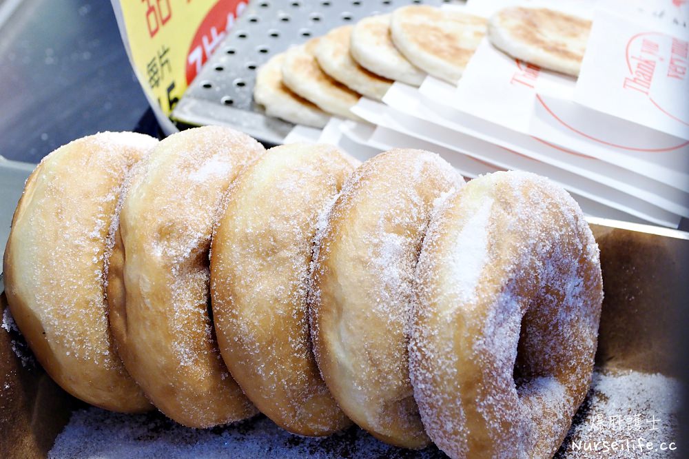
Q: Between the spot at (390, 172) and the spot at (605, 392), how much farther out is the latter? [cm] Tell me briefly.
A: By about 7 centimetres.
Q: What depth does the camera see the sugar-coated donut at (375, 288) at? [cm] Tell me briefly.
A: It's 34 centimetres away.
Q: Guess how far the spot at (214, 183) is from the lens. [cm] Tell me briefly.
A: Roughly 38 centimetres from the viewpoint.
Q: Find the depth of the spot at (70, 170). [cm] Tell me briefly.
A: 38 centimetres.
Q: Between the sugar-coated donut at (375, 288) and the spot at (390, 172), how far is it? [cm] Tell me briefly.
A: Close to 5 centimetres.
